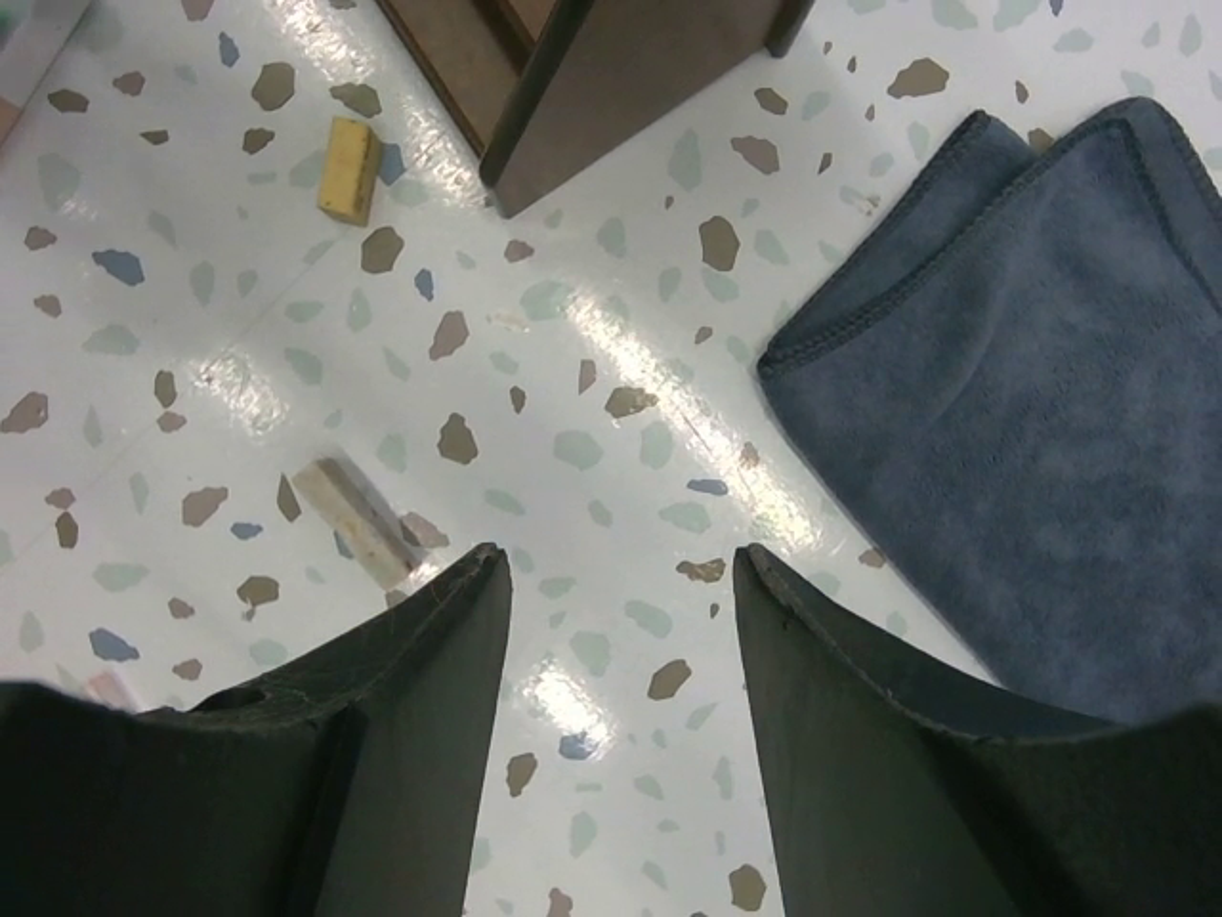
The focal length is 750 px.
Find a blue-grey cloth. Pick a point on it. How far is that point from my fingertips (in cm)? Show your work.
Where the fingertips would meet: at (619, 560), depth ≈ 14.9 cm
Blue-grey cloth: at (999, 383), depth ≈ 29.3 cm
Forward = object depth - fingertip depth = 29.3 - 14.9 = 14.4 cm
Right of the fingertips ≈ 14.8 cm
Down from the fingertips ≈ -5.2 cm
Distance = sqrt(forward^2 + right^2 + down^2) = sqrt(14.4^2 + 14.8^2 + (-5.2)^2) = 21.3 cm
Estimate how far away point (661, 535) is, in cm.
30.2
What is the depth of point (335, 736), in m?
0.063
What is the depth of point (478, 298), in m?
0.290
